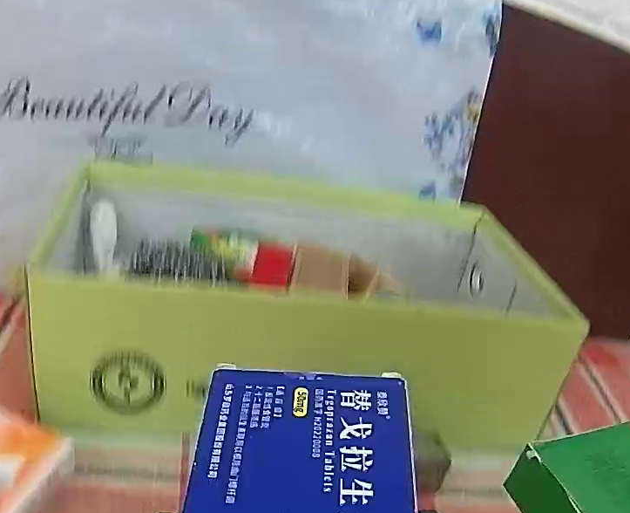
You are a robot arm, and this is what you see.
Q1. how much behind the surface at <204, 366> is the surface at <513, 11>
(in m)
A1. 0.120

